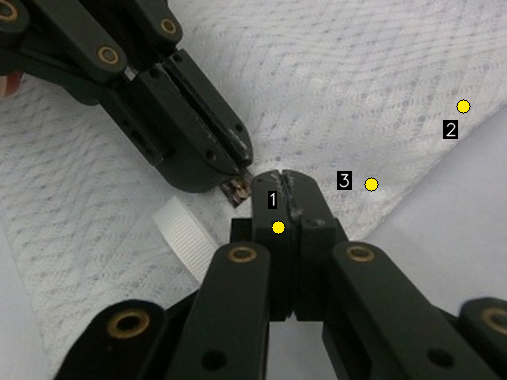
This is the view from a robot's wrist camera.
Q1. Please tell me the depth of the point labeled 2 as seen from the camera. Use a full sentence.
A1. Looking through the camera, the point labeled 2 is about 0.119 metres away.

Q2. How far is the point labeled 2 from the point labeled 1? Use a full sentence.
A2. The straight-line distance between the point labeled 2 and the point labeled 1 is 0.090 metres.

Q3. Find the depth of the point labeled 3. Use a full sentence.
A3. From the viewpoint of this photo, the point labeled 3 is 0.113 metres away.

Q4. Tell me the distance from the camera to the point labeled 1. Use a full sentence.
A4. The point labeled 1 is at a depth of 0.074 metres.

